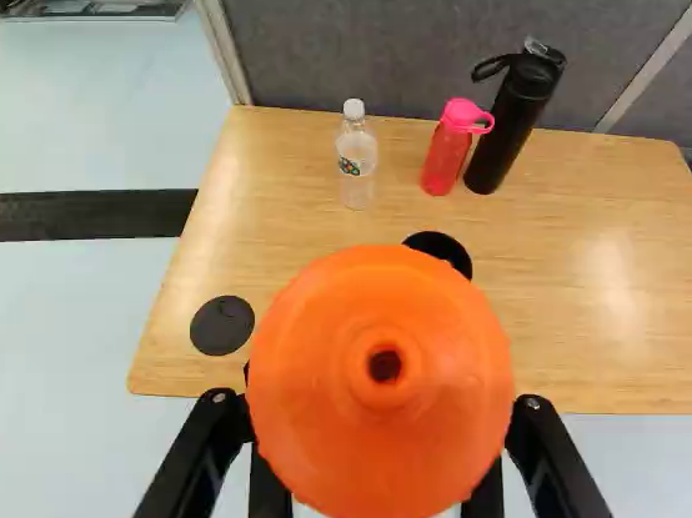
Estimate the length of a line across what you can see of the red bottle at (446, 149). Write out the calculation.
Real size ≈ 17.2 cm
Endpoints: (421, 188), (475, 105)
Size in pixels = √((475 - 421)² + (188 - 105)²) = 99 px
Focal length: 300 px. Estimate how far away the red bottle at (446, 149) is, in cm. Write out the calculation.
Distance = focal length · real size / size in pixels = 300 · 17.2 / 99 = 52.1 cm
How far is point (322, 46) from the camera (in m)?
0.590
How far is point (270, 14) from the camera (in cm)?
54.2
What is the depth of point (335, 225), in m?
0.553
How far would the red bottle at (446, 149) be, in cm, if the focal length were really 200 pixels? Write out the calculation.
Distance = focal length · real size / size in pixels = 200 · 17.2 / 99 = 34.7 cm
